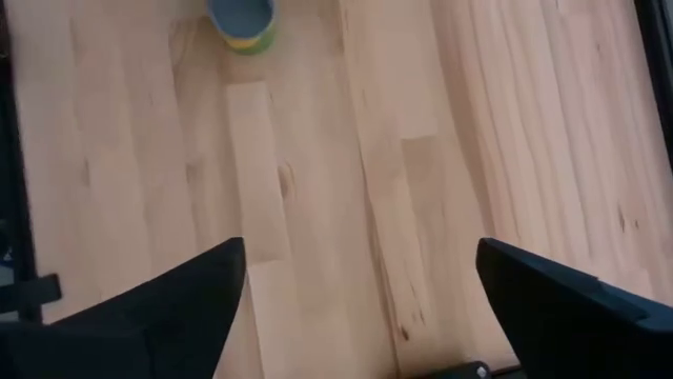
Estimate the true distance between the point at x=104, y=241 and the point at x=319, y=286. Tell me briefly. Straight line: 21.8 centimeters.
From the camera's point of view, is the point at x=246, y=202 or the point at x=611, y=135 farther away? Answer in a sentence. That's the point at x=611, y=135.
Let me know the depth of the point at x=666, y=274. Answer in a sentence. The camera is 42.1 centimeters from the point at x=666, y=274.
